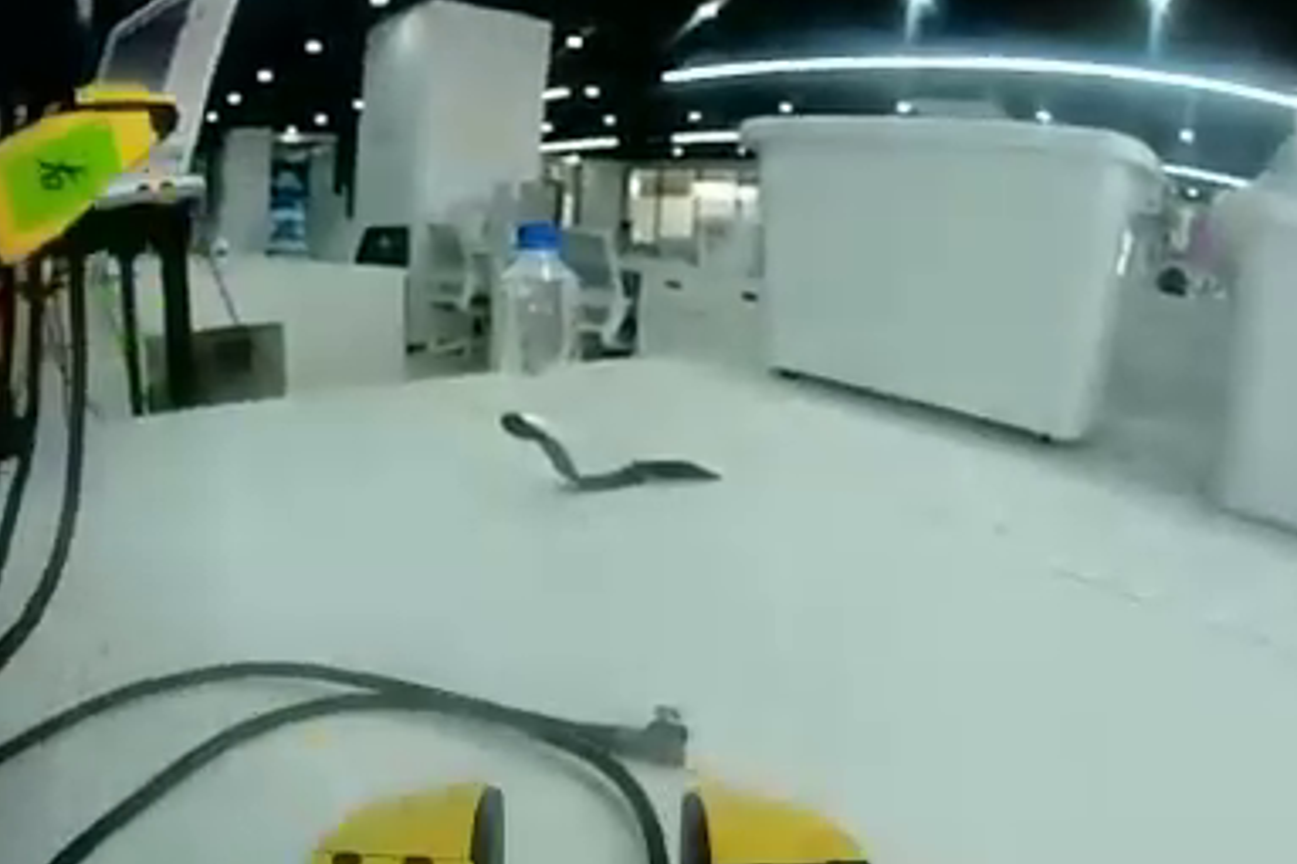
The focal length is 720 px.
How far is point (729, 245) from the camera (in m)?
3.082
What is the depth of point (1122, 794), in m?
0.157
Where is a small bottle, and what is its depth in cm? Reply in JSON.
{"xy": [540, 293], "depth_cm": 49.4}
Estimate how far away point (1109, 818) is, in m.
0.149
